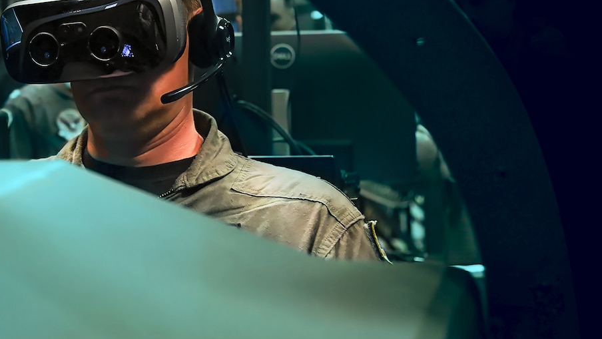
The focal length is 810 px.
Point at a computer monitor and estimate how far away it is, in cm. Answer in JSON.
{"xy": [330, 102], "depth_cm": 136.5}
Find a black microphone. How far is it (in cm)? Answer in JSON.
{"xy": [190, 86], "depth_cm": 98.5}
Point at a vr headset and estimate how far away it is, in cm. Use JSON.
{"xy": [113, 10], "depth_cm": 82.1}
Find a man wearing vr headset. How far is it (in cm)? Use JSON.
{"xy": [149, 84], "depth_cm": 96.3}
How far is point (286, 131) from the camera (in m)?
1.34
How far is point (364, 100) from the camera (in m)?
1.33
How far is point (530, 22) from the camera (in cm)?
65.9
